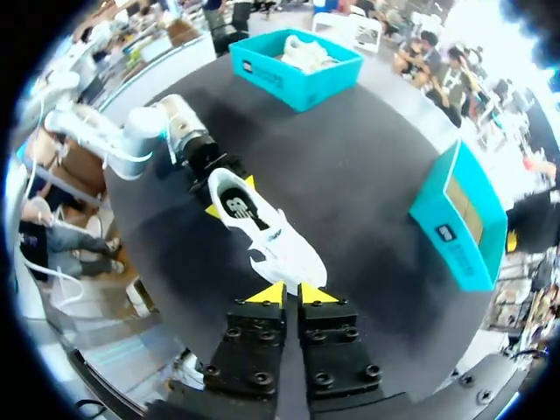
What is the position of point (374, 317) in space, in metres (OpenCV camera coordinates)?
(0.193, 0.241, 0.356)

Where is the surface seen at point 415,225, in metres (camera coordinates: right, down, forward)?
(0.332, 0.027, 0.418)

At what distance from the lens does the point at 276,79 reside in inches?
16.89

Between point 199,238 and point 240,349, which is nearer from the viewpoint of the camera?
point 240,349

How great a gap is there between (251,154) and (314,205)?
0.669 feet

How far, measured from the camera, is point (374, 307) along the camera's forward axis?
14.26 inches

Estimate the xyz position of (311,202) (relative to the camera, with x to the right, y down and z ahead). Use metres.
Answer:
(0.042, -0.029, 0.417)

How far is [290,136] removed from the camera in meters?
0.463

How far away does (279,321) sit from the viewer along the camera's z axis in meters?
0.077

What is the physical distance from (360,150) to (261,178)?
11.10 inches

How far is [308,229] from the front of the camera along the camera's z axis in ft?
1.314

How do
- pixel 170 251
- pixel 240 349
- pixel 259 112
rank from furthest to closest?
pixel 259 112 > pixel 170 251 > pixel 240 349

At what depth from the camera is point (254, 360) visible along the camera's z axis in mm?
55

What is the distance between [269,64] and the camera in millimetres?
392

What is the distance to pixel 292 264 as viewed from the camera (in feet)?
1.028

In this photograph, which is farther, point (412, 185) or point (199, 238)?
point (412, 185)

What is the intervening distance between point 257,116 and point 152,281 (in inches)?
21.03

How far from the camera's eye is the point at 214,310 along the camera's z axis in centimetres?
34.0

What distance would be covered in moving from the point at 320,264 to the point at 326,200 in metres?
0.154

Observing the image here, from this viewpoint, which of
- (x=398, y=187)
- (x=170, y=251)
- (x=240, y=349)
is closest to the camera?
(x=240, y=349)

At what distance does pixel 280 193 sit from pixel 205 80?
1.963 ft

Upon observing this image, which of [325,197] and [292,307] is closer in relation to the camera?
[292,307]

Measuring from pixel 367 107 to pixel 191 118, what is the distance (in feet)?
1.808
